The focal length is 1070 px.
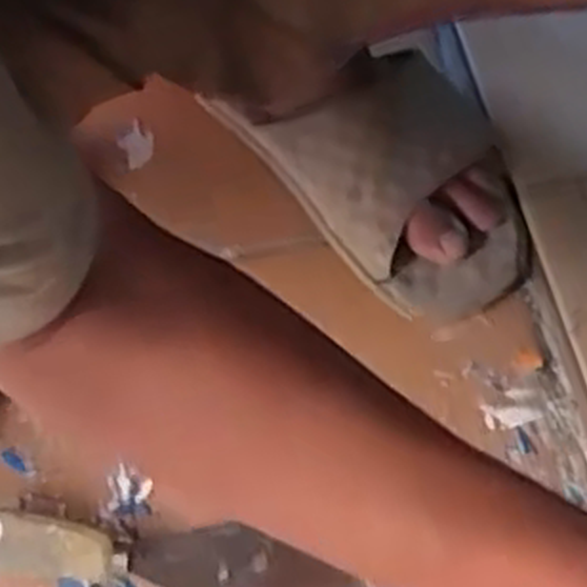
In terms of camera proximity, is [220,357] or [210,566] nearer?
[220,357]

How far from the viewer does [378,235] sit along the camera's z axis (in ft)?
1.927

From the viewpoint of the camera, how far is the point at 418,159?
590 millimetres

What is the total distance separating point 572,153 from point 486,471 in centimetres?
34.7

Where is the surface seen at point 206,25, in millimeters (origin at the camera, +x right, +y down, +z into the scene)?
(-38, -118, 466)

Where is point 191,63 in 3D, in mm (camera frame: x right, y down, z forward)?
(-46, -105, 482)

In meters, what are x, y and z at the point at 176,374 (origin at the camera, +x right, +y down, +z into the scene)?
(-0.038, 0.026, 0.346)

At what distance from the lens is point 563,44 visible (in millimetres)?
665

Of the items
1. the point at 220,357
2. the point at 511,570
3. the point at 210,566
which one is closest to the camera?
the point at 511,570

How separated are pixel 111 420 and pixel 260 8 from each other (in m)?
0.205

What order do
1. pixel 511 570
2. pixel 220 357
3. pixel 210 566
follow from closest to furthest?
pixel 511 570 < pixel 220 357 < pixel 210 566

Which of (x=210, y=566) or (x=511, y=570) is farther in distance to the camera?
(x=210, y=566)

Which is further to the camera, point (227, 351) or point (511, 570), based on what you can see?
point (227, 351)

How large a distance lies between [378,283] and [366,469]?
26.9 cm

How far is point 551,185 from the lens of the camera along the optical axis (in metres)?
0.614

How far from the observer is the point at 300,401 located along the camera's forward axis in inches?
13.60

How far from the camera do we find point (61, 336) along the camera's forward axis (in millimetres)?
347

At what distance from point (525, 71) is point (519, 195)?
0.095 meters

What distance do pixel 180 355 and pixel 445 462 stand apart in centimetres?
9.1

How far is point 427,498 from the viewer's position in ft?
1.045

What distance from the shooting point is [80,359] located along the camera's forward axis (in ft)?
1.136

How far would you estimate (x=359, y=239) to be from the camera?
59.5cm

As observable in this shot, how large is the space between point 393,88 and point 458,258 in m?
0.106
